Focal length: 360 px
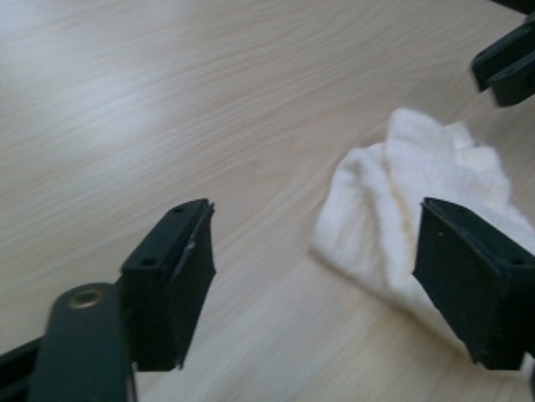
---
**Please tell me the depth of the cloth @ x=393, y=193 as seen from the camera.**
about 20.7 cm

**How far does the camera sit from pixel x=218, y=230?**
about 20.0 cm

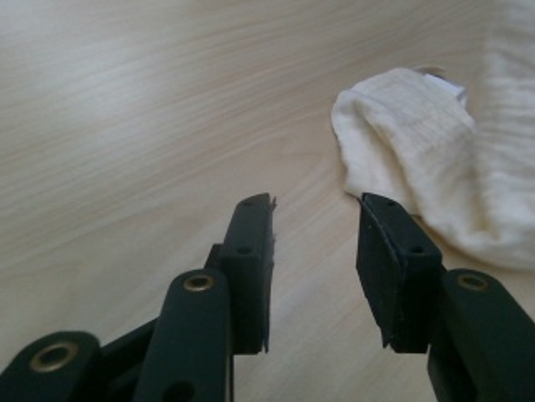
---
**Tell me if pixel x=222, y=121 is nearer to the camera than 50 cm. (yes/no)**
yes

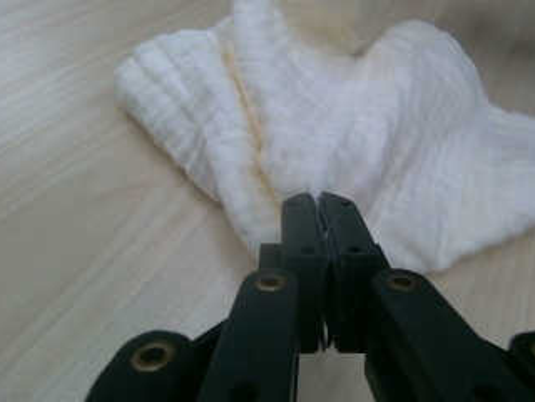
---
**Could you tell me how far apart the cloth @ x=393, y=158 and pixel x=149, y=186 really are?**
about 10.1 cm

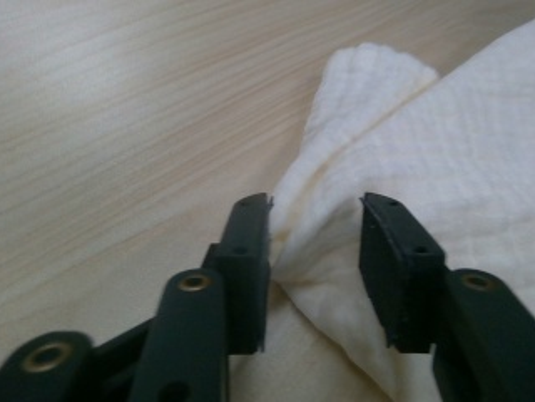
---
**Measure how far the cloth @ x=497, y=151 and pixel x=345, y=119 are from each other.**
about 7.3 cm

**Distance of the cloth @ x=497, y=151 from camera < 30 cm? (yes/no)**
yes

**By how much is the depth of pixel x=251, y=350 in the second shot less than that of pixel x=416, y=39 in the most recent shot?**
15.0 cm

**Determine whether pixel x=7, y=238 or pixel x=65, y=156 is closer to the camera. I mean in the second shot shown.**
pixel x=7, y=238

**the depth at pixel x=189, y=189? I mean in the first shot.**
about 21.6 cm

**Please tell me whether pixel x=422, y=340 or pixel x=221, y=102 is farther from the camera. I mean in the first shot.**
pixel x=221, y=102

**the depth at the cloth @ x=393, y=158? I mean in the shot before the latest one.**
about 14.7 cm

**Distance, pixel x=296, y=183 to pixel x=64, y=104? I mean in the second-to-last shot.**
about 12.2 cm

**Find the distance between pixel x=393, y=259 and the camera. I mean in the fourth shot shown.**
about 7.6 cm

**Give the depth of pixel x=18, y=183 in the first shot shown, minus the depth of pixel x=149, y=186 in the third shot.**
6.0 cm

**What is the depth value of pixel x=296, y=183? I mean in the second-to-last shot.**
about 11.5 cm

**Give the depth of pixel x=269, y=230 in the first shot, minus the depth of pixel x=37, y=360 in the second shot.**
14.7 cm

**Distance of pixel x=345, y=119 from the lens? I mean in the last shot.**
about 15.5 cm

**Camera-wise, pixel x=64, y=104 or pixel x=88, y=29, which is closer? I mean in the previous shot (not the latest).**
pixel x=64, y=104

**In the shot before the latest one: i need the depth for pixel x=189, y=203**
about 14.9 cm

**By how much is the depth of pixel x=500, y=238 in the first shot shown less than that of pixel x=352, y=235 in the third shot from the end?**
10.5 cm

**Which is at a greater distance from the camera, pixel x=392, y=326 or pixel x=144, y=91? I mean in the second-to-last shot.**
pixel x=144, y=91

